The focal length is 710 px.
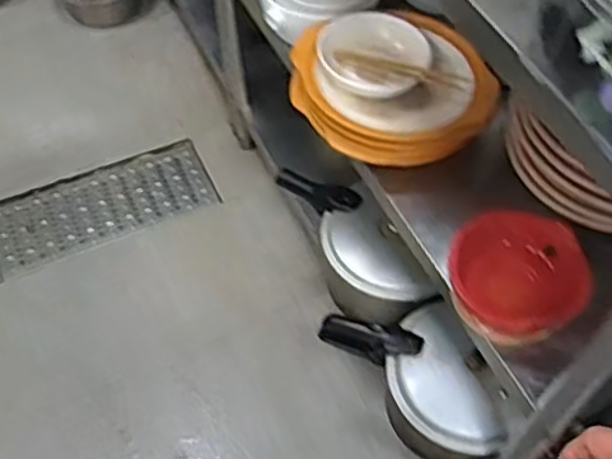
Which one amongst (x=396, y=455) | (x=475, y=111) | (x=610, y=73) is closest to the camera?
(x=610, y=73)

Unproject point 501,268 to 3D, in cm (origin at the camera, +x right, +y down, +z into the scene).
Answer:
(28.6, 5.9, 103.5)

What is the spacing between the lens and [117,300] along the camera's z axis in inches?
69.43

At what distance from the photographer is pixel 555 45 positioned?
65.7 centimetres

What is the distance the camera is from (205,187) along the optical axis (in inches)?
78.62

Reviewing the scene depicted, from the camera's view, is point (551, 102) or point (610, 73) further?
point (551, 102)

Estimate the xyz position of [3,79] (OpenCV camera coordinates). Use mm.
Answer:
(-1005, -494, 2421)

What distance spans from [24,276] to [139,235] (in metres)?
0.303

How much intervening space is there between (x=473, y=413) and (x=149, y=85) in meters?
1.576

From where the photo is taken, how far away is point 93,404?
63.05 inches

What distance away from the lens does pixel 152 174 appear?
203.7 centimetres

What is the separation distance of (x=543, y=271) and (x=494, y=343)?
0.134 metres

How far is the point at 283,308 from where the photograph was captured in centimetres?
178.2

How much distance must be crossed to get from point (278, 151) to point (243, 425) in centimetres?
71.0

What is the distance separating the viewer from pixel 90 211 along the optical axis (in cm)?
197.2

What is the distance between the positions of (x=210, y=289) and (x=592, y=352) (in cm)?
114.7

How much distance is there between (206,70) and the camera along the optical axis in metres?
2.245

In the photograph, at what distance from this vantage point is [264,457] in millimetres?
1567

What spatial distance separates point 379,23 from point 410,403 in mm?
654

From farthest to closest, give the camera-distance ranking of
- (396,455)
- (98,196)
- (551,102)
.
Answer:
(98,196) > (396,455) > (551,102)

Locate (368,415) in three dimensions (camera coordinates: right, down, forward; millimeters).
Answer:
(144, 430, 1621)

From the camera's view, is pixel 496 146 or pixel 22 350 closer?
pixel 496 146
